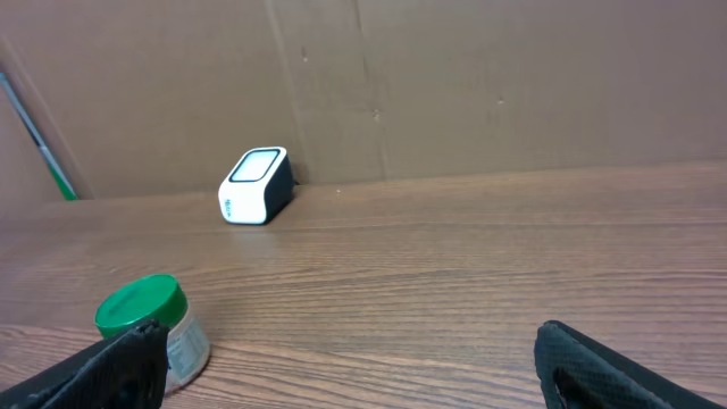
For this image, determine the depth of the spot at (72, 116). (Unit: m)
0.812 meters
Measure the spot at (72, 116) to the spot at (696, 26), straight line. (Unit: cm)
111.1 centimeters
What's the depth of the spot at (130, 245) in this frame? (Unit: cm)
60.5 centimeters
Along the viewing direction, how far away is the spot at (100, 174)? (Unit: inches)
34.5 inches
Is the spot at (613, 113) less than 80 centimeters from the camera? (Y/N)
Y
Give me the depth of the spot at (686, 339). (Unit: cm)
27.6 centimeters
